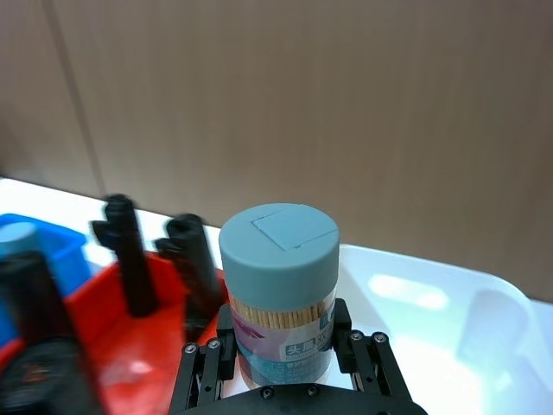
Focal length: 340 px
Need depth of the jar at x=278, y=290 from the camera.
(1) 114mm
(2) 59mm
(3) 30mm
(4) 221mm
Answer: 1
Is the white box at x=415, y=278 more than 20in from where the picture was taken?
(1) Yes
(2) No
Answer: 2
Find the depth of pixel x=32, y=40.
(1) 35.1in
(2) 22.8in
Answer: 2
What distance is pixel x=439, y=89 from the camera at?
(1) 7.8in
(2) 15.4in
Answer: 2
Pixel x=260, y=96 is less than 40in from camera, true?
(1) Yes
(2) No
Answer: 1
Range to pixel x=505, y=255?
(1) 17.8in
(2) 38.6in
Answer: 1
